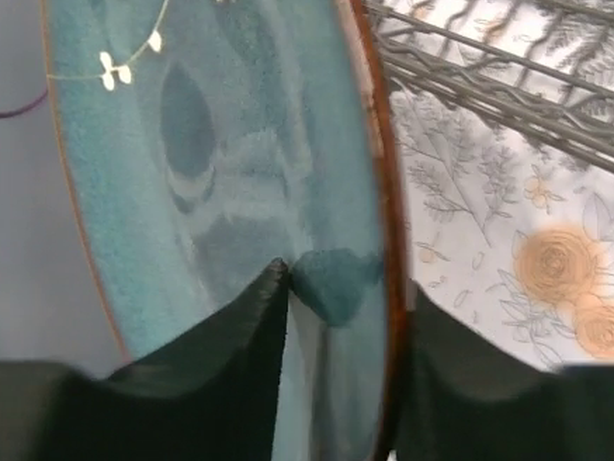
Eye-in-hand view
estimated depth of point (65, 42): 22 centimeters
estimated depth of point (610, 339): 27 centimeters
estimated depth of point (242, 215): 16 centimeters
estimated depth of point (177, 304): 20 centimeters
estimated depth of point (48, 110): 67 centimeters
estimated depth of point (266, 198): 14 centimeters
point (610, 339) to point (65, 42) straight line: 29 centimeters
